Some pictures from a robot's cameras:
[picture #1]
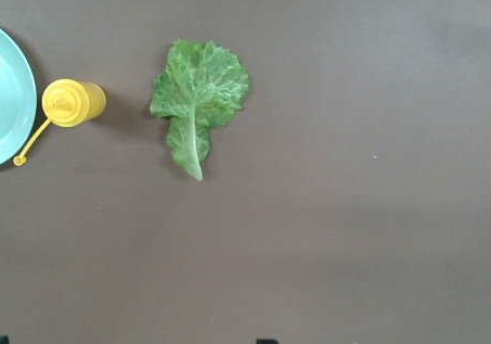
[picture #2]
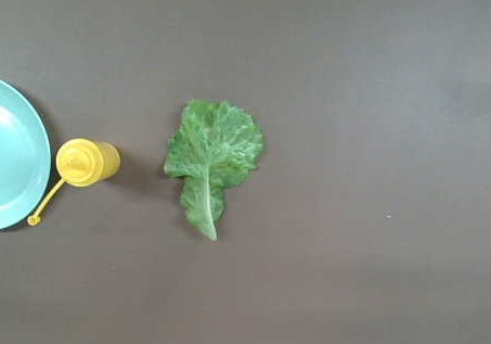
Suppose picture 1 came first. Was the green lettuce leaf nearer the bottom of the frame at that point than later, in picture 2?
no

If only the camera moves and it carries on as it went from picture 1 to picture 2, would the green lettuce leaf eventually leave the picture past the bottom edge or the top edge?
the bottom edge

